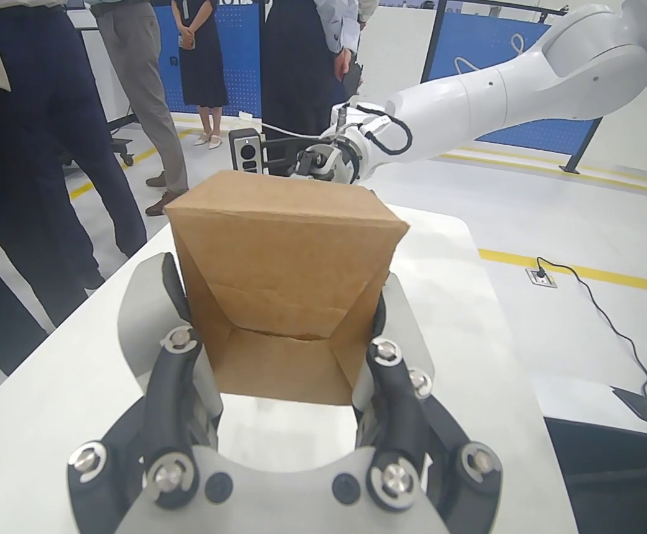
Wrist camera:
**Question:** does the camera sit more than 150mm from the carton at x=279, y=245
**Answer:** no

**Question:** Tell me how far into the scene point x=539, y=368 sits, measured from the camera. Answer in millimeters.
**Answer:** 1177mm, roughly.

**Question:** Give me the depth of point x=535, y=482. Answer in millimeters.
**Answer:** Point x=535, y=482 sits about 290mm away.

